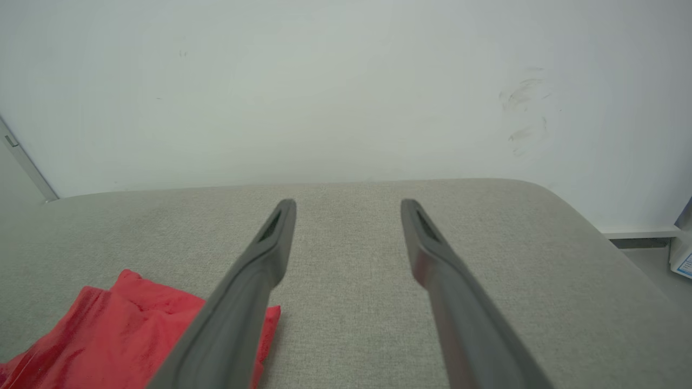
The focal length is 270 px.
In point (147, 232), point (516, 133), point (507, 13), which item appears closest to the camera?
point (147, 232)

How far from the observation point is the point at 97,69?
620mm

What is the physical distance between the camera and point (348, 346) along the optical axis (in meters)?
0.236

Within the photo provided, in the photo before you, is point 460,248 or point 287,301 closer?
point 287,301

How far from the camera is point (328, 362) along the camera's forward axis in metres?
0.226

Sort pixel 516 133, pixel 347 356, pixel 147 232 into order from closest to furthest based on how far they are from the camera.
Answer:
pixel 347 356 < pixel 147 232 < pixel 516 133

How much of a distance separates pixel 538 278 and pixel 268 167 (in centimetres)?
61.6

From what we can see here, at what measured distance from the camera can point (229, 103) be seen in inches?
24.87

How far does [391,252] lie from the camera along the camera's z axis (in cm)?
32.6

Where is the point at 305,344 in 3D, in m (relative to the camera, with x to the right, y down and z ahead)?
(-0.036, 0.142, 0.239)

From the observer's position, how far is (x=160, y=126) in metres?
0.678

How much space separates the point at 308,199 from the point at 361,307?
0.232m

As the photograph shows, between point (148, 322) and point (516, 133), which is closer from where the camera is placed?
point (148, 322)

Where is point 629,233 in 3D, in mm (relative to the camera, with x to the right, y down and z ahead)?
(795, 119, 695)

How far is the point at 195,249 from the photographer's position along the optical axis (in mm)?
358

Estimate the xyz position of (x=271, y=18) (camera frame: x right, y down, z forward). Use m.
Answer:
(-0.151, -0.357, 0.537)

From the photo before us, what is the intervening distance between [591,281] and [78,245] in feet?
2.296

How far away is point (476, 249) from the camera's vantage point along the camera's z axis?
324 millimetres

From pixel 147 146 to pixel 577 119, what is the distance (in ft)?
3.527

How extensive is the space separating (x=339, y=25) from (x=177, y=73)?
0.393 metres

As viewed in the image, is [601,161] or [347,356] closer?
[347,356]

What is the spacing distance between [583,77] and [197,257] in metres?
0.794

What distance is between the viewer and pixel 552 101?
563 millimetres
